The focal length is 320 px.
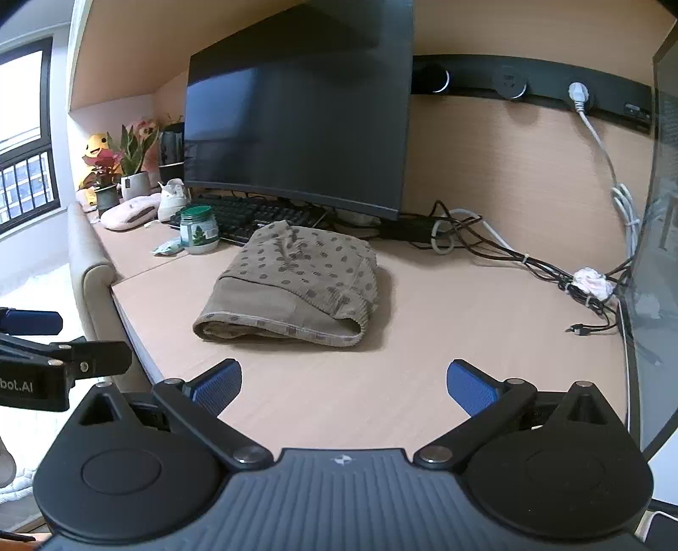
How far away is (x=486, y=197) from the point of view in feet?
1.695

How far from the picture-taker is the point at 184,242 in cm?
54.1

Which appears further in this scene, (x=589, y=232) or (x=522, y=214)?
(x=522, y=214)

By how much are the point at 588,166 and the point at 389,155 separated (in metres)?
0.339

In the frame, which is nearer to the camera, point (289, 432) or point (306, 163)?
point (289, 432)

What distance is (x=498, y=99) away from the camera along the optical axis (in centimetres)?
42.4

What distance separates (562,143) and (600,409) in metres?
0.515

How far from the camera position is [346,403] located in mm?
265

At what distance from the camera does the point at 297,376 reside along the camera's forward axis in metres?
0.295

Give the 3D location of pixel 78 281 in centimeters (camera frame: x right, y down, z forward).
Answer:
(-46.2, -1.9, 40.0)

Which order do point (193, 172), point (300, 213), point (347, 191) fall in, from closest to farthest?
point (347, 191) → point (300, 213) → point (193, 172)

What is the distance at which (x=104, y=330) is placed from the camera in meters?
0.457

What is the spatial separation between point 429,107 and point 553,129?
9.39 inches

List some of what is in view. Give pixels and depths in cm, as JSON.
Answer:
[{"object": "garment", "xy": [293, 284], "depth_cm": 33.4}]

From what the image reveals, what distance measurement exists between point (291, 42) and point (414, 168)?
35.0cm

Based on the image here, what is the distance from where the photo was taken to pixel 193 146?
72.6 centimetres

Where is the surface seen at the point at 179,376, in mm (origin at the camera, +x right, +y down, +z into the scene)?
(-171, 87, 285)

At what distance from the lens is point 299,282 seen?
0.339 metres
